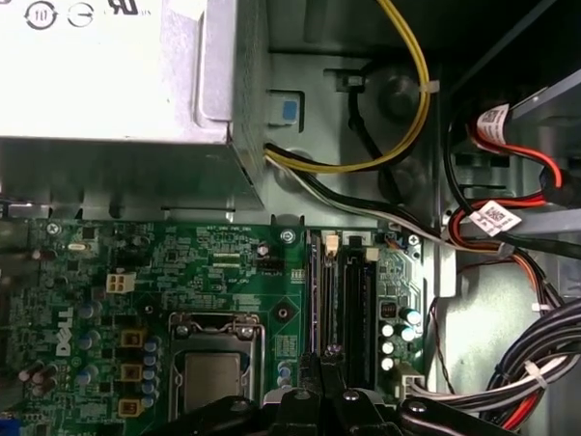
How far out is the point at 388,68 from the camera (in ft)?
0.79

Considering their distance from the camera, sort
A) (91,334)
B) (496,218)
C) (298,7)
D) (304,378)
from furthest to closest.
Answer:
(91,334) → (298,7) → (496,218) → (304,378)

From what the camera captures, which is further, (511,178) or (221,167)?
(511,178)

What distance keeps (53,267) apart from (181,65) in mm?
186

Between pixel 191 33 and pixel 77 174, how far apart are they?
0.07 metres

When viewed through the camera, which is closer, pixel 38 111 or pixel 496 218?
pixel 38 111

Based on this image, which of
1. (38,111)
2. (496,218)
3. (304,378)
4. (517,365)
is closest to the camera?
(38,111)

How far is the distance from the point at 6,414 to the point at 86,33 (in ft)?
0.74

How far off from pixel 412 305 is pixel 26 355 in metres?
0.22

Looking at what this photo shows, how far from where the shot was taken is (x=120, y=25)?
0.265 feet

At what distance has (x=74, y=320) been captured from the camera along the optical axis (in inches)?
8.45

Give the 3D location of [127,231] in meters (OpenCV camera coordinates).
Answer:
(-0.093, 0.007, 0.219)

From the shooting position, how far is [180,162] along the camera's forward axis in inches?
3.92

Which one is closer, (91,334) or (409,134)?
(409,134)

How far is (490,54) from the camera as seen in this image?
7.29 inches

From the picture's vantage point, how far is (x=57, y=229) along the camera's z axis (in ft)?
0.71

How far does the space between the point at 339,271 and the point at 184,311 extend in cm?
9.0

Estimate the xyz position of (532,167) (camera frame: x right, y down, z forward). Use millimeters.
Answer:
(149, -31, 231)

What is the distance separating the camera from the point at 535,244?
0.515ft

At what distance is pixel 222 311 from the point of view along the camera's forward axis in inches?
8.51

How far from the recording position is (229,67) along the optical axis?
3.18 inches

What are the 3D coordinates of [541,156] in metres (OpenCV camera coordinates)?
(0.102, -0.025, 0.152)

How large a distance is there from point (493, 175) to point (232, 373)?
7.58 inches
